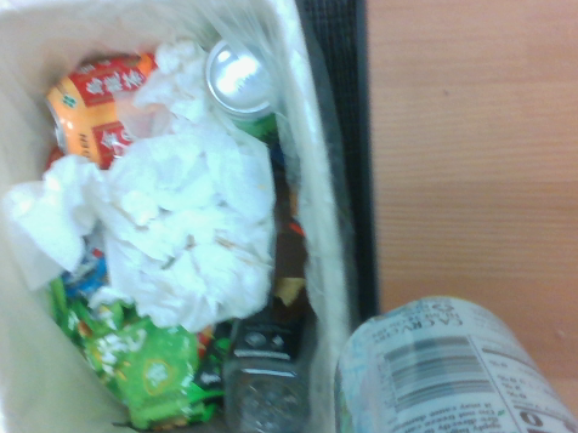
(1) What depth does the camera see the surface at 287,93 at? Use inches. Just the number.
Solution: 16.6
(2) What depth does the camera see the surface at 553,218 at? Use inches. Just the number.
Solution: 13.1
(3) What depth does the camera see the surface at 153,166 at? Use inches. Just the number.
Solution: 20.0
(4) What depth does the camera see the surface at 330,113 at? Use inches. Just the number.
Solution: 16.3
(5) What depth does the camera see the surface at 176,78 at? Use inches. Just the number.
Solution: 20.0
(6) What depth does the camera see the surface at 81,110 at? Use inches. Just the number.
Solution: 20.2
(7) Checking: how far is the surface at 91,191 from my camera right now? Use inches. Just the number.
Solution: 19.0
